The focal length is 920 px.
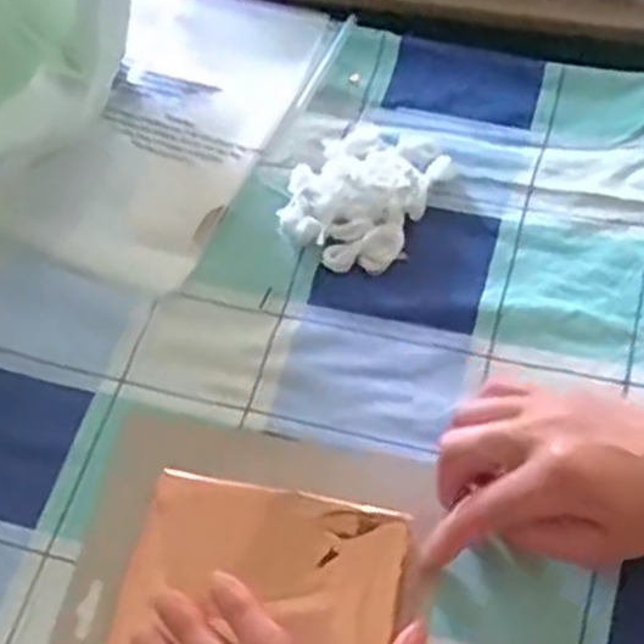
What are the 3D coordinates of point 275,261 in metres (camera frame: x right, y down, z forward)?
(-0.024, -0.032, 0.492)

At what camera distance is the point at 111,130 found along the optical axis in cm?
54.6

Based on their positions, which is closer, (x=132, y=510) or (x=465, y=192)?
(x=132, y=510)

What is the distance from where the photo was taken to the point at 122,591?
415 mm

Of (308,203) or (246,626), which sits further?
(308,203)

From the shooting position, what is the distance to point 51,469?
0.451 meters

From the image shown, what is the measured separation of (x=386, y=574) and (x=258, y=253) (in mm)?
187

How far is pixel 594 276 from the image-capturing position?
1.558 feet

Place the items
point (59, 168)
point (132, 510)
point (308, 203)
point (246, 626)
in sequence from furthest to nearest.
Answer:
point (59, 168), point (308, 203), point (132, 510), point (246, 626)

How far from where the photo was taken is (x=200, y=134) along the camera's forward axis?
54.3 cm

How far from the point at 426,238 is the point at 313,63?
14.6cm

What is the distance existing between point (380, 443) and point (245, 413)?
0.069 metres

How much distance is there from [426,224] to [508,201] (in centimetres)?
4.8

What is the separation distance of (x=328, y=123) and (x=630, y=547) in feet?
0.971

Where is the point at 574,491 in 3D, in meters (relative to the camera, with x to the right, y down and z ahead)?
(0.101, 0.068, 0.364)

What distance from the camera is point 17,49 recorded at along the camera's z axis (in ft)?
1.932

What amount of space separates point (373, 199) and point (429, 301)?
62 mm

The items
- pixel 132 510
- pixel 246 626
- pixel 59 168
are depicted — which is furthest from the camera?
pixel 59 168

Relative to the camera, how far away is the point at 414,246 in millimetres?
491

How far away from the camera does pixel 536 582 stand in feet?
1.280

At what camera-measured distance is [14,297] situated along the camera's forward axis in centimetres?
50.3

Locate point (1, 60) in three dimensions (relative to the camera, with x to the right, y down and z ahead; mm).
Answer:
(-200, -163, 590)
